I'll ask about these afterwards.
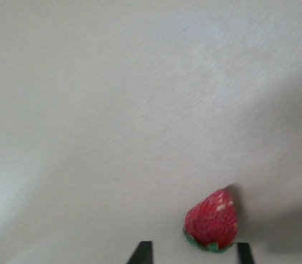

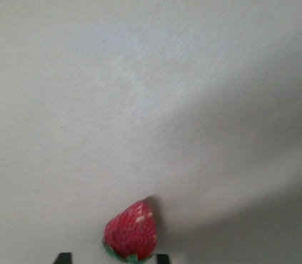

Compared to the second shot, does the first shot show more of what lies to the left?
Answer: yes
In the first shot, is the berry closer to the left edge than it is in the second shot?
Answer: no
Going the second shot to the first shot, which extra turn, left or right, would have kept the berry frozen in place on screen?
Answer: right
